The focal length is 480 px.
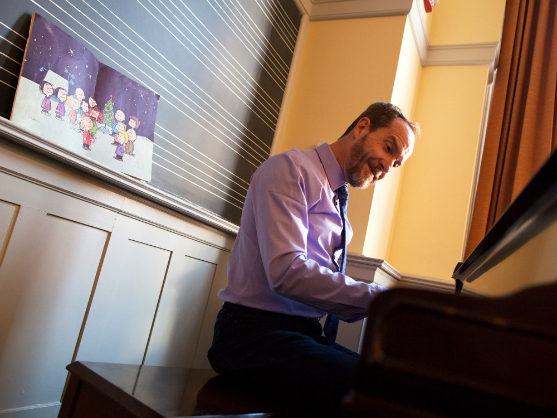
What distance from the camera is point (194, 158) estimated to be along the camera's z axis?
1.84 metres

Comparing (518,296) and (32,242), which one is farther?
(32,242)

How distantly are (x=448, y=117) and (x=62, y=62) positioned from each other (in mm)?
2150

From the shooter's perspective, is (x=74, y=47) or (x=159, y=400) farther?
(x=74, y=47)

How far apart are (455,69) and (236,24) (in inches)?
56.6

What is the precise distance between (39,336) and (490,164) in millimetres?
2293

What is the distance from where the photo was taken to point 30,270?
1.24m

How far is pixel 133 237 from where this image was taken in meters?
1.53

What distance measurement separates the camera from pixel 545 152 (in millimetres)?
2481

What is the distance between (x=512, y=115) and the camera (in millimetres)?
2658

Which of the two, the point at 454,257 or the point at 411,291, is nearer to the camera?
the point at 411,291

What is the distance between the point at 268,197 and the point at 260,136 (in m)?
1.15

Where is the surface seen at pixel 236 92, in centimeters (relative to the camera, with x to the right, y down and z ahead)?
(-18, -50, 209)

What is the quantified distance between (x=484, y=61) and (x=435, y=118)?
415mm

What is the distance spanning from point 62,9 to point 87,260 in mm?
685

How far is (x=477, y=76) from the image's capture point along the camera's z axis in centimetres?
276

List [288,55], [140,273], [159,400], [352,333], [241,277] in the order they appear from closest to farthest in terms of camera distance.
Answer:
1. [159,400]
2. [241,277]
3. [140,273]
4. [352,333]
5. [288,55]

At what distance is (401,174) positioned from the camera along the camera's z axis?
2.75 metres

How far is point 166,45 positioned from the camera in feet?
5.42

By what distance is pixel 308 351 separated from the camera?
1.08 m

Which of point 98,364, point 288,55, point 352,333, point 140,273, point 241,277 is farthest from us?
point 288,55

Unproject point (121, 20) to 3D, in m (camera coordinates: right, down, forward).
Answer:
(-0.48, -0.57, 1.46)

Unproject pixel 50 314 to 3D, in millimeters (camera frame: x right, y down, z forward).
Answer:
(-619, 286, 1307)
